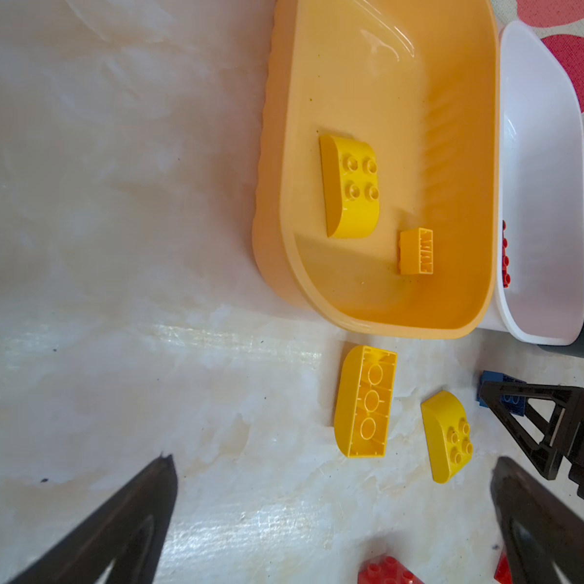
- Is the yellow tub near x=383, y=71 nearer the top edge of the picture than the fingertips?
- Yes.
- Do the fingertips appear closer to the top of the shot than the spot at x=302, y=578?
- Yes.
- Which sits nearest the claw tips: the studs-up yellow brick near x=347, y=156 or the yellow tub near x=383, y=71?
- The studs-up yellow brick.
